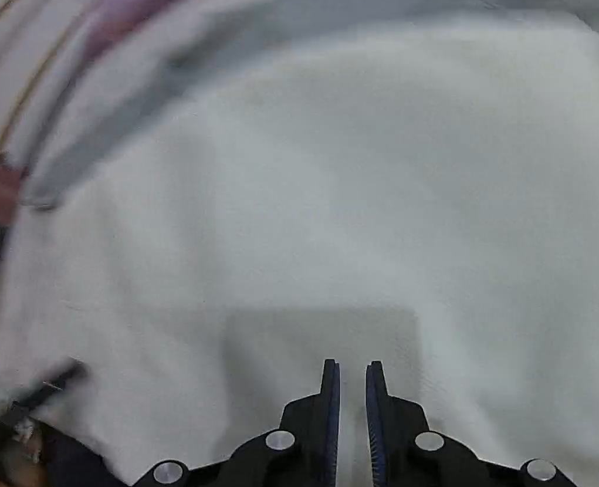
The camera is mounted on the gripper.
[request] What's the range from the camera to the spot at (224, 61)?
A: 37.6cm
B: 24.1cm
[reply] A: 37.6cm
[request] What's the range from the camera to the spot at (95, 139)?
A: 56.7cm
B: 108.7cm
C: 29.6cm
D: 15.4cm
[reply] A: 56.7cm
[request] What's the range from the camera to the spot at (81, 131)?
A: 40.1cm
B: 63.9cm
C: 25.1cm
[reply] B: 63.9cm
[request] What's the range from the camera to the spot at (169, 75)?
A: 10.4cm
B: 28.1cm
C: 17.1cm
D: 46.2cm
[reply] D: 46.2cm
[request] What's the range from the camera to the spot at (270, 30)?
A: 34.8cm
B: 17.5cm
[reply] A: 34.8cm
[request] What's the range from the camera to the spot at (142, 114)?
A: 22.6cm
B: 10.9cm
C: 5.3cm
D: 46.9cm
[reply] D: 46.9cm
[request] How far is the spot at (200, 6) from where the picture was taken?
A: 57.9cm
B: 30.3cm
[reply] A: 57.9cm
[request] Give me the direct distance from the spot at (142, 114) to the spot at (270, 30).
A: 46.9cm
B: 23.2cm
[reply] B: 23.2cm
